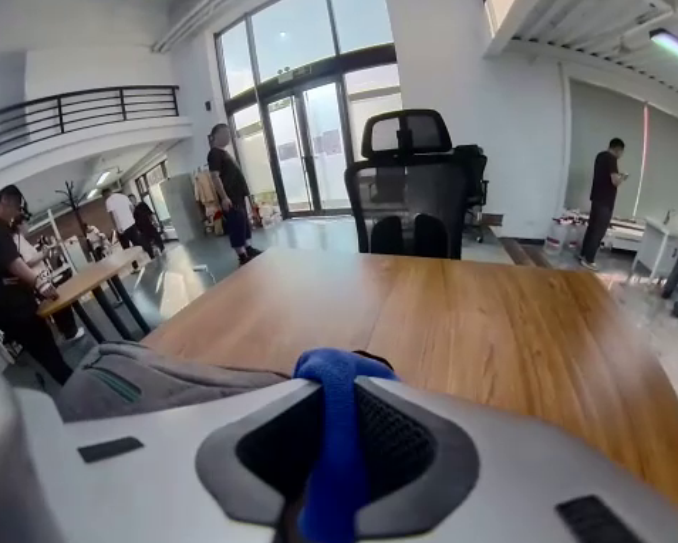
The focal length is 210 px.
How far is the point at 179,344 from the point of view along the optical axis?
14.27 inches

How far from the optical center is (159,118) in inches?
124.86

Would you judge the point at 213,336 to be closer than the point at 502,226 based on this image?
Yes

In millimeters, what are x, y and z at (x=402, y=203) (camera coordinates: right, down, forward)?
(263, -278, 842)

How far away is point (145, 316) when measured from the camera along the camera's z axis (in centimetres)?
187.5

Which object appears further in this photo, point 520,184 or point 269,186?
point 269,186

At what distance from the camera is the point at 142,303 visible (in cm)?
212.7

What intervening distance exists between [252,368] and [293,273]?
0.30 meters

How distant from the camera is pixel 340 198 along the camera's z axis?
3.91 meters

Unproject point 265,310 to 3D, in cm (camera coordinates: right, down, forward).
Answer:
(-15.6, 8.3, 43.6)

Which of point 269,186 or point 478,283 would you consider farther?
point 269,186

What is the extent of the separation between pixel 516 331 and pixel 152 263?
16.414ft

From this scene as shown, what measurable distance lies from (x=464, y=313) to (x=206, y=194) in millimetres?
5352

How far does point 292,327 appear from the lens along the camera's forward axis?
38.2cm

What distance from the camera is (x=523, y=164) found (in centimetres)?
219.0

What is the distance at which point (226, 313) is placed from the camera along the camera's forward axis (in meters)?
0.44

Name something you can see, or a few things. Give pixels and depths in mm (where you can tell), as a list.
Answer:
- cloth [334, 449]: 82 mm
- backpack [152, 377]

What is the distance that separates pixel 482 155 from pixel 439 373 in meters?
3.07
